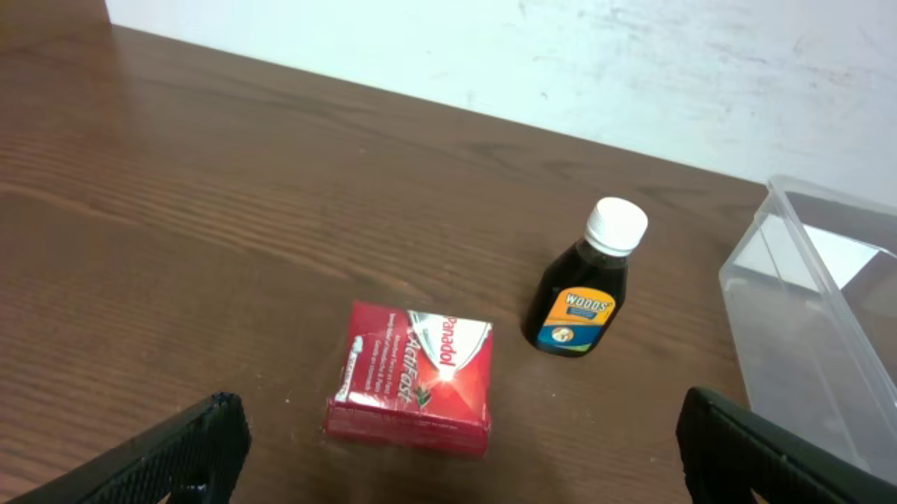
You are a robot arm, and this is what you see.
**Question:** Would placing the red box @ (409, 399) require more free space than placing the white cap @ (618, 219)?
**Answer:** yes

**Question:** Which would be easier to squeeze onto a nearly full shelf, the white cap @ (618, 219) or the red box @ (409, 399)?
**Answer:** the white cap

